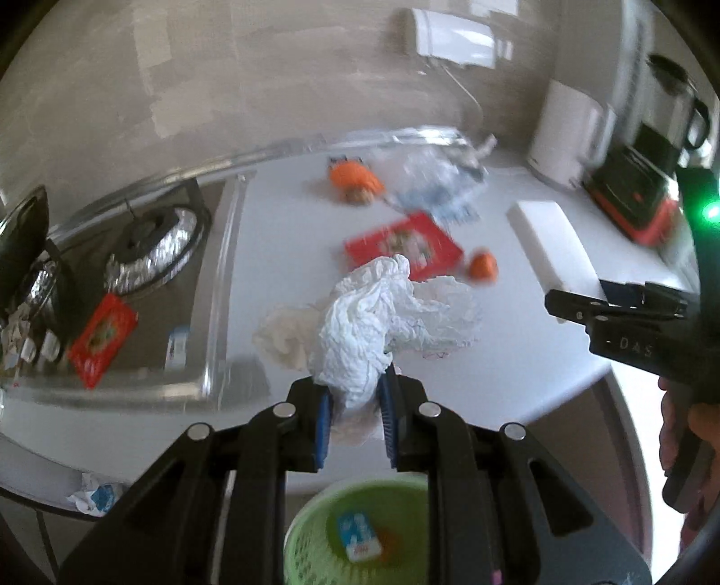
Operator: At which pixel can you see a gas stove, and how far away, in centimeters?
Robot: (152, 243), 30.4 cm
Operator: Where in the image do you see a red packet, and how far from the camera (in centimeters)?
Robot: (405, 243), 31.3 cm
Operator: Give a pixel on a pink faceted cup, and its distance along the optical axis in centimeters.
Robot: Not in view.
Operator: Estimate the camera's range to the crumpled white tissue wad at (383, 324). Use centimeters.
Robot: 10.9 cm.
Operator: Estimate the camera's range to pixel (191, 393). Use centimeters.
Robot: 21.4 cm.
